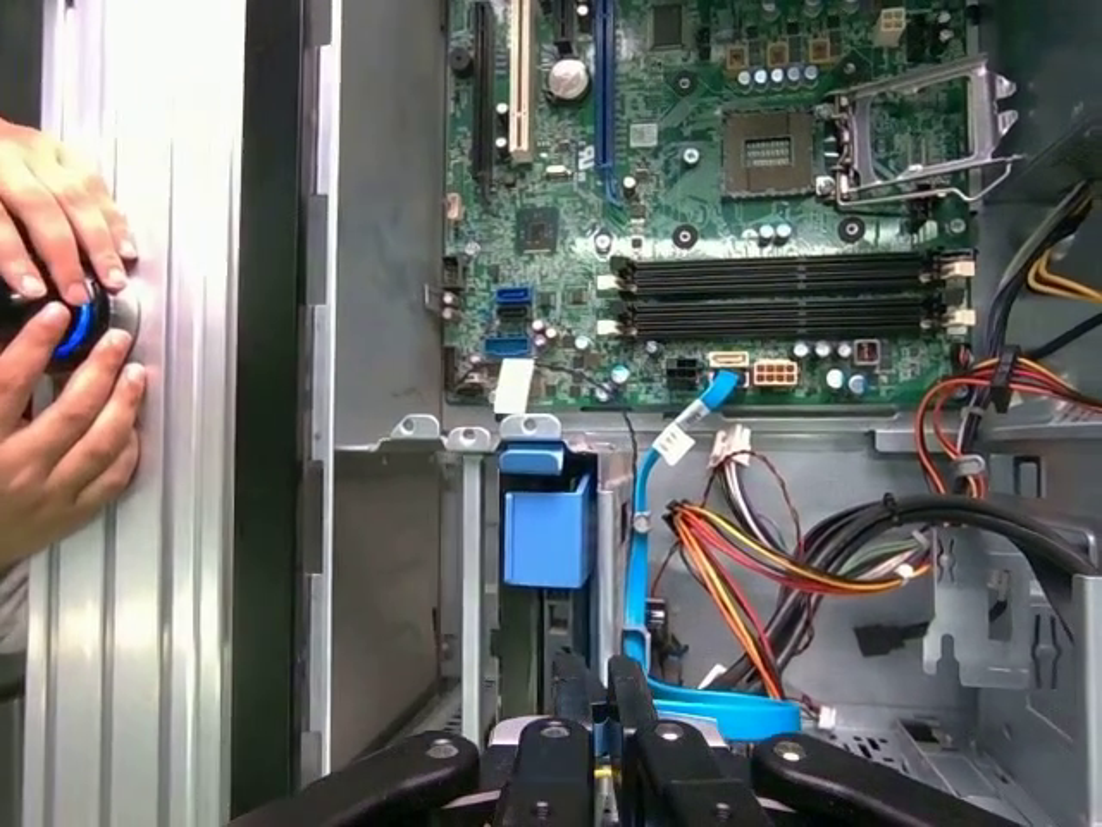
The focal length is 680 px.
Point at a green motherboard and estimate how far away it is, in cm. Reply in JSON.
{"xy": [679, 155], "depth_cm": 32.8}
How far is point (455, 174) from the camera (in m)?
0.349
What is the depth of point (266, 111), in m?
0.192
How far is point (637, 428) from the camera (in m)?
0.334
